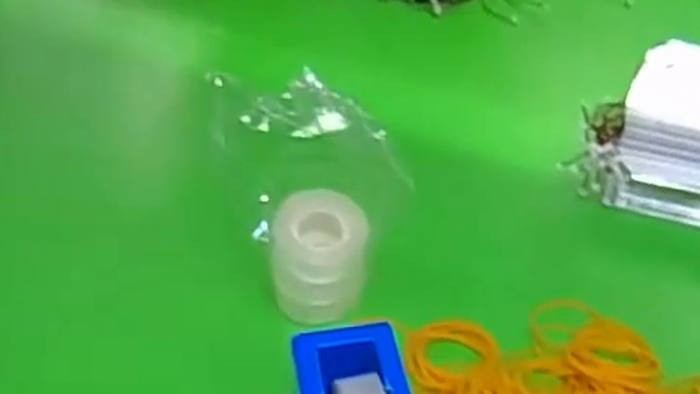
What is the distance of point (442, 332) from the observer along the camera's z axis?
476mm

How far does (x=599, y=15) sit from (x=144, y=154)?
540 millimetres

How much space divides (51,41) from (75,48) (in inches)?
1.10

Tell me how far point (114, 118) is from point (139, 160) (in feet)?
0.189

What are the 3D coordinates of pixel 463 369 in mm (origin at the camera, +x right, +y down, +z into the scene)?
(61, 94, 452)

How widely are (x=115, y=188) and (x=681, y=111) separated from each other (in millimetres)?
693

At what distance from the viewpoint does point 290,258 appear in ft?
1.544

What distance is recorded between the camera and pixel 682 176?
547 millimetres

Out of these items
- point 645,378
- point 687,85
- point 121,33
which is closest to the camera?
point 645,378

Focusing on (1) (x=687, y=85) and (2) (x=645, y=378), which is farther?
(1) (x=687, y=85)

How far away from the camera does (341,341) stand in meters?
0.379

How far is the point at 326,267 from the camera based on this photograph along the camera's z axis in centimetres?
47.3

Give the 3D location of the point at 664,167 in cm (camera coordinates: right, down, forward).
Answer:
(20.2, -1.8, 55.1)

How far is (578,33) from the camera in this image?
0.727m

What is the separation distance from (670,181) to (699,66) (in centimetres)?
8.4

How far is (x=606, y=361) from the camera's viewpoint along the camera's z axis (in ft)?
1.486

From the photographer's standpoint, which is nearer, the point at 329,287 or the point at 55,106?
the point at 329,287

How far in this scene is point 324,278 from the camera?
473mm

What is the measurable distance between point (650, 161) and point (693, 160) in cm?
2.6

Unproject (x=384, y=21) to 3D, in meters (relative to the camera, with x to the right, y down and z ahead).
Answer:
(0.030, -0.154, 0.757)

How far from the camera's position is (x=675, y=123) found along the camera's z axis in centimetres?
54.9

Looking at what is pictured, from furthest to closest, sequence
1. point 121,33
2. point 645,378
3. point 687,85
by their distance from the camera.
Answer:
point 121,33, point 687,85, point 645,378
